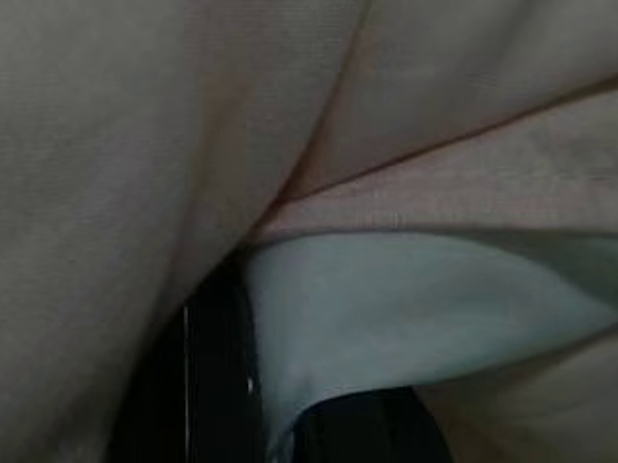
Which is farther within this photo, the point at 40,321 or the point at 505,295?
the point at 505,295

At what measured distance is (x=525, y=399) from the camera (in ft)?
0.363

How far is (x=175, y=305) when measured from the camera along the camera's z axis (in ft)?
0.255

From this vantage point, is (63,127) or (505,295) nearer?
(63,127)

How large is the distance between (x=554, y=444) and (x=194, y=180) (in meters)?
0.076

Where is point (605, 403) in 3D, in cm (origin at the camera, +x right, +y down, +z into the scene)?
(4.0, 2.3, 11.8)

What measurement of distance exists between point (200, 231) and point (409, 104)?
1.03 inches

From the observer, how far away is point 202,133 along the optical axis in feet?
0.232

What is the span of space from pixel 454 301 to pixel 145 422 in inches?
1.39

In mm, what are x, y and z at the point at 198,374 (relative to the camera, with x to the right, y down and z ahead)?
(-10, 13, 71)

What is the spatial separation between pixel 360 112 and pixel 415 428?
0.031 meters

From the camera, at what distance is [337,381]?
7.7 cm

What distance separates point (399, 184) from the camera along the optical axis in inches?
3.42

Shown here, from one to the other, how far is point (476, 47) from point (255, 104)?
2.5 cm

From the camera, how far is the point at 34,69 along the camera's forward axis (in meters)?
0.061

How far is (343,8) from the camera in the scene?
75 mm

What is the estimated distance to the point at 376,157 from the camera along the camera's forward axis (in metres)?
0.087

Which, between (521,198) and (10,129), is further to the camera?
(521,198)

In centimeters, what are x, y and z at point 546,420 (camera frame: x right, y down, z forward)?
(3.2, 2.6, 11.7)

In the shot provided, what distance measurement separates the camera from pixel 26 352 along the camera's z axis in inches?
2.45

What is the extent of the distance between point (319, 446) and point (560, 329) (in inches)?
1.52
